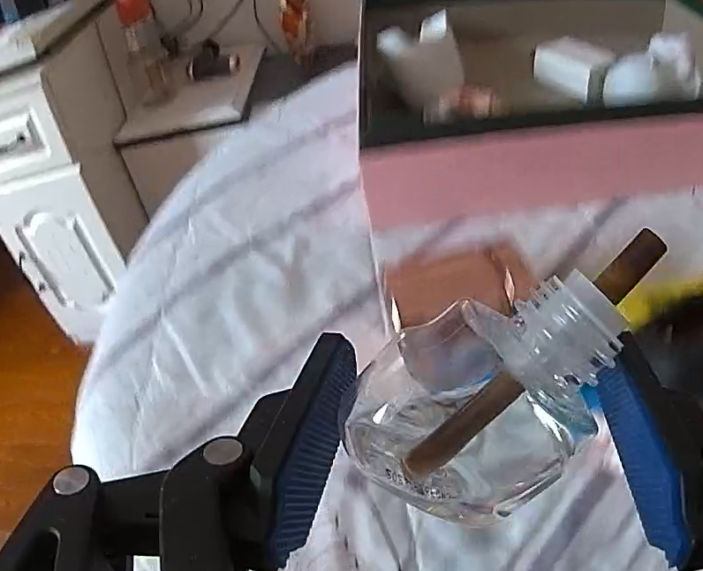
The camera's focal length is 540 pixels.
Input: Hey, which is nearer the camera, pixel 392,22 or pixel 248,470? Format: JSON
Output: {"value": "pixel 248,470"}
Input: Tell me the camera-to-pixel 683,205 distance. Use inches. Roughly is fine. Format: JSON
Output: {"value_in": 10}
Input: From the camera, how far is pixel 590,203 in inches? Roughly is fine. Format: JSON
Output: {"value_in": 10}
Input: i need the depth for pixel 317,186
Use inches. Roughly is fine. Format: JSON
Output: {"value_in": 12}
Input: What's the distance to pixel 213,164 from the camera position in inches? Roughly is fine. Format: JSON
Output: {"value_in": 14}
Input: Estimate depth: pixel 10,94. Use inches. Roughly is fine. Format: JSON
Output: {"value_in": 31}
